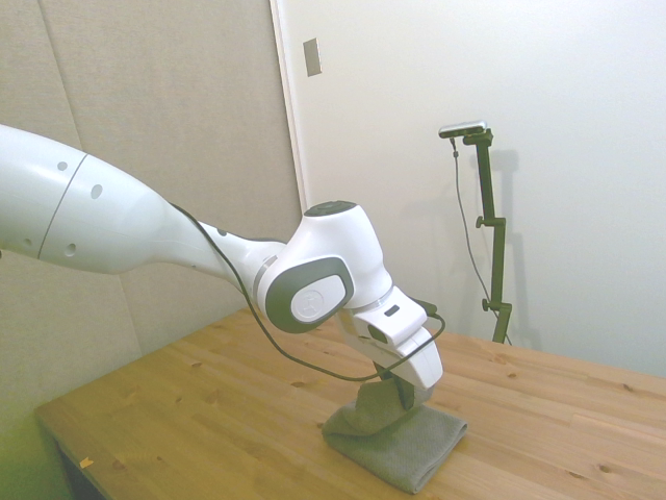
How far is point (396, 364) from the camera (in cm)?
55.7
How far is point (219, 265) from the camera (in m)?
0.546
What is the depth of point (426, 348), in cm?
51.2
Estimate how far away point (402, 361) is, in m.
0.541
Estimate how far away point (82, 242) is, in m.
0.365
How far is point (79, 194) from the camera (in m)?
0.357
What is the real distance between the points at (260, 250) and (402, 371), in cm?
25.1
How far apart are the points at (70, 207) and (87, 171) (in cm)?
3.8
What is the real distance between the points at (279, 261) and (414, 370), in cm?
21.5
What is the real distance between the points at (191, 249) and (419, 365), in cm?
31.8
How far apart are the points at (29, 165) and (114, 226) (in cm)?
8.0
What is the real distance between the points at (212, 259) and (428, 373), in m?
0.311
